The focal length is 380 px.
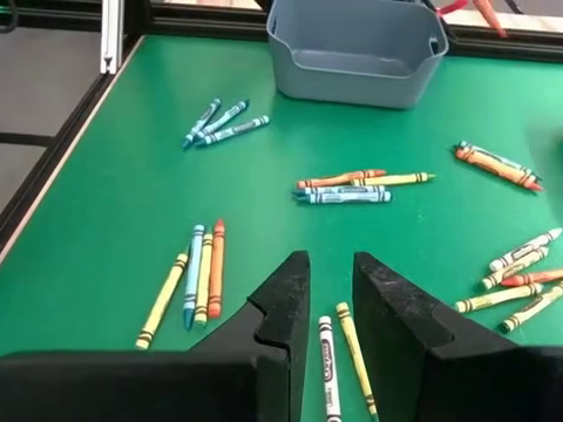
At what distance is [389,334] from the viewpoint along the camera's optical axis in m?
0.076

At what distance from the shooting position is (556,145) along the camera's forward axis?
427 mm

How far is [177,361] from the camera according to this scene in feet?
0.114

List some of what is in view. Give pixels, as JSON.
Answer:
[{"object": "yellow crayon", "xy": [355, 353]}]

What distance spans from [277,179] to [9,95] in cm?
197.6

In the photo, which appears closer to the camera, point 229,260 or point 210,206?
point 229,260

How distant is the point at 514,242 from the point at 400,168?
0.128 meters

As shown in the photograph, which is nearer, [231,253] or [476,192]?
[231,253]

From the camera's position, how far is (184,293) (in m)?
0.294

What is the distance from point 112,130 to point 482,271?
393mm

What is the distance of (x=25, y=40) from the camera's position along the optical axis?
7.111 ft

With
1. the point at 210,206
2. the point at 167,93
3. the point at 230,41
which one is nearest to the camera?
the point at 210,206

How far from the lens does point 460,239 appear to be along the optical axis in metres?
0.334

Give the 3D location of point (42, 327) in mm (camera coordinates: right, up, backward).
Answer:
(-167, -82, -276)

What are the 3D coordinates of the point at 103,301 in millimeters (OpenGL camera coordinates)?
(-131, -67, -289)

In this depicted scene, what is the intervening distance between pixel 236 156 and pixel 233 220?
0.086 m

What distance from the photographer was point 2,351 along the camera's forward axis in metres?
0.265

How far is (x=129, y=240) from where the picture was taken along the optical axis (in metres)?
0.326
